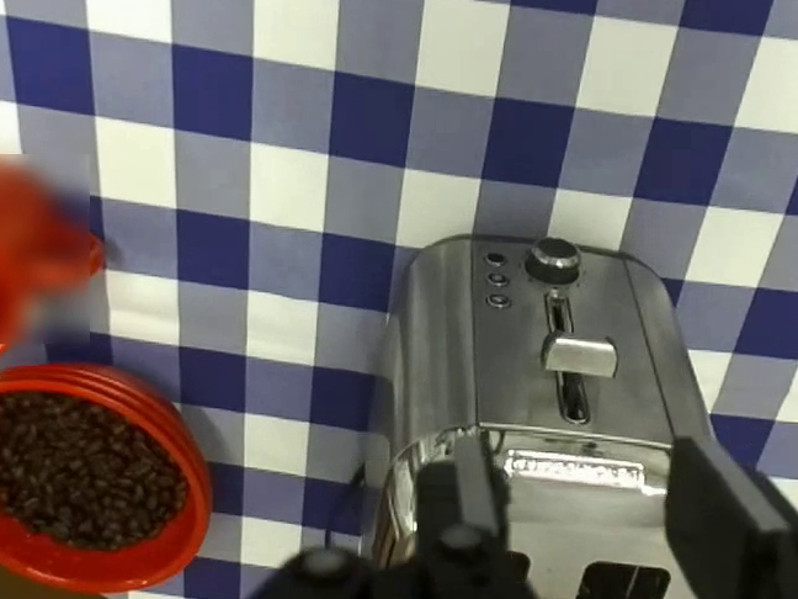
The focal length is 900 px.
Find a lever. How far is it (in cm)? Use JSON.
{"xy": [580, 356], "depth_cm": 36.6}
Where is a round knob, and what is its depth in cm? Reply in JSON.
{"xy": [553, 259], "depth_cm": 44.0}
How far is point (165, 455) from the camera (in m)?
0.549
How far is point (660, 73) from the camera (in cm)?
44.3
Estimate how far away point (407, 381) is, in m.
0.412
